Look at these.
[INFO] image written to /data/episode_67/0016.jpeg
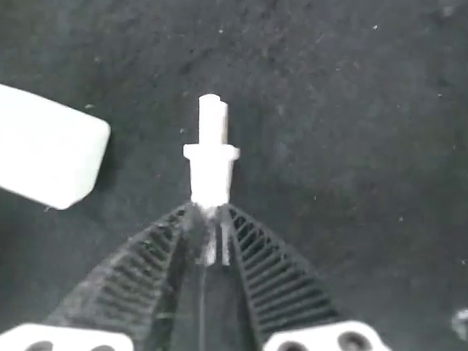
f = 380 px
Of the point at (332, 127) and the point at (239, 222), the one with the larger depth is the point at (332, 127).
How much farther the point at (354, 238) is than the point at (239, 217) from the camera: 1.5 inches.
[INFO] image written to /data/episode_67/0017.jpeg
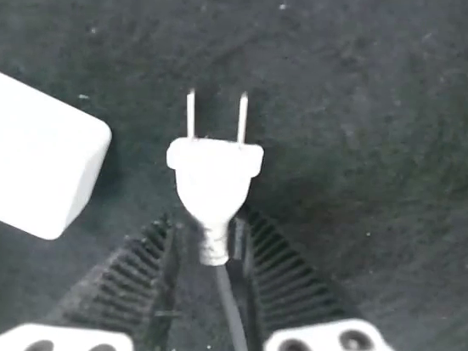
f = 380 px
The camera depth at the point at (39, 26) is 3.6 inches.
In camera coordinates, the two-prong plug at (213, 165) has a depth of 3.9 inches.
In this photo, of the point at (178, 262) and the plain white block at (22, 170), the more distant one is the point at (178, 262).
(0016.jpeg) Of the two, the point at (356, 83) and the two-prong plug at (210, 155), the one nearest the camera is the two-prong plug at (210, 155).
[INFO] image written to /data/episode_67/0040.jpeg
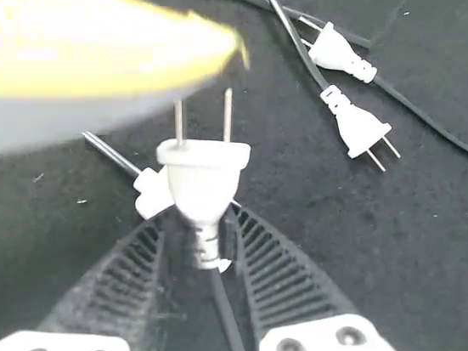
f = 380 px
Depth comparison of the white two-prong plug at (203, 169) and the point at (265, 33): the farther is the point at (265, 33).
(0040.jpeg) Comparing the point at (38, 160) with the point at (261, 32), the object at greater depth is the point at (261, 32).
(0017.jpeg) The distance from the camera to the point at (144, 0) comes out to 3.4 inches.
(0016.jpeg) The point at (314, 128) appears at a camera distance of 5.6 inches.
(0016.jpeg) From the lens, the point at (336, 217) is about 5.9 inches away.
